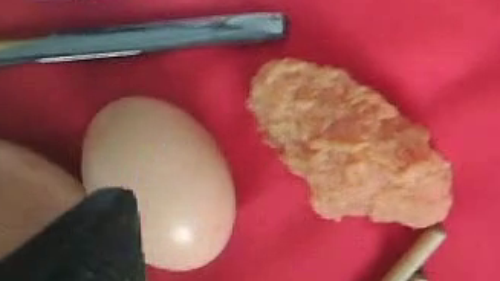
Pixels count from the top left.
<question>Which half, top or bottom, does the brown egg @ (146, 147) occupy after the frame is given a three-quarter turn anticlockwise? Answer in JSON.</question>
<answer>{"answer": "top"}</answer>
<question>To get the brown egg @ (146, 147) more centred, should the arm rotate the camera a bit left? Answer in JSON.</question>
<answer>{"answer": "yes"}</answer>
